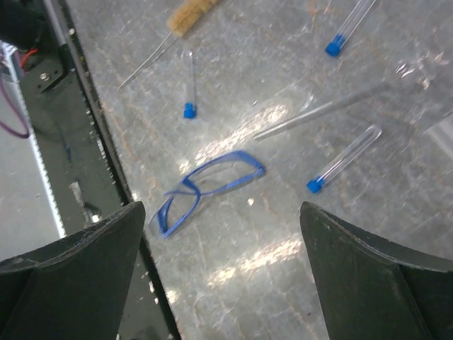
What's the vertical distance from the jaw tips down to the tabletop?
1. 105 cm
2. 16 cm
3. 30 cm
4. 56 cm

2. 16 cm

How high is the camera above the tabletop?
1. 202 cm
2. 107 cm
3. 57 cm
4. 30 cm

4. 30 cm

